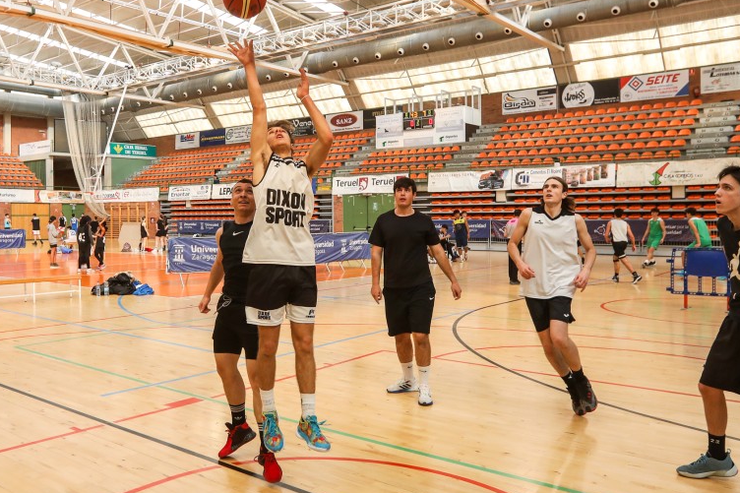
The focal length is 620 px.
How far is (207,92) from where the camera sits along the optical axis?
27850 mm

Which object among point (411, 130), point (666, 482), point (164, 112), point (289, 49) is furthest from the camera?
point (164, 112)

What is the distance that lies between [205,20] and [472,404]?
77.5ft

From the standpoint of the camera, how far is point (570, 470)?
332 cm

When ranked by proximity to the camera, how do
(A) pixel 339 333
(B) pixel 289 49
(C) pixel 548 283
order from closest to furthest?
(C) pixel 548 283 → (A) pixel 339 333 → (B) pixel 289 49

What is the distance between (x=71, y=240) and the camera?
26.5m

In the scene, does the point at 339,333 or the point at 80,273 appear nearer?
the point at 339,333

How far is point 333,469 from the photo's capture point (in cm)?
343

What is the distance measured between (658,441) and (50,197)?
3355cm

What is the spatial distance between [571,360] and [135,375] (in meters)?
3.73

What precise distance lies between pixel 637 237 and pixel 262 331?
58.4 ft

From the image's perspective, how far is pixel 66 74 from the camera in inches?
1032

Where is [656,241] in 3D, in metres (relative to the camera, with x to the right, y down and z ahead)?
(6.99, -0.12, 14.77)

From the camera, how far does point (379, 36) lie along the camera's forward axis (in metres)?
22.3

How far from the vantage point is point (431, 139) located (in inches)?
993

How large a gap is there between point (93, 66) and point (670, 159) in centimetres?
2666

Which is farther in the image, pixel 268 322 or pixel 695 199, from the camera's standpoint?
pixel 695 199

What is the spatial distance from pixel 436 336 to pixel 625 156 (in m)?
15.1

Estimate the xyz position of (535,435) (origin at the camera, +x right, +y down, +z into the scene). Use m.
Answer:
(1.03, 1.17, 3.87)

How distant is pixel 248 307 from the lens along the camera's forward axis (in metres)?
3.31

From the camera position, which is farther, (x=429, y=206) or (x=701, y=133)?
(x=429, y=206)

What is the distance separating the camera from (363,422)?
4.21 m

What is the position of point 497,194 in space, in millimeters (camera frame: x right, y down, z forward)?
(4558, -1872, 21796)
